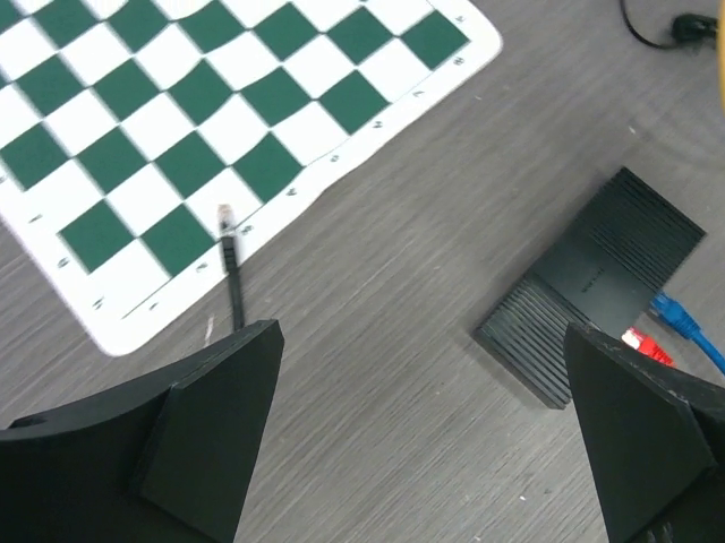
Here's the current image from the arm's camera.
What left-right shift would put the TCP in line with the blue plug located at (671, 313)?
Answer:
Right 14.7 cm
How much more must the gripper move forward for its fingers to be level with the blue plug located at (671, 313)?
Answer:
8.5 cm
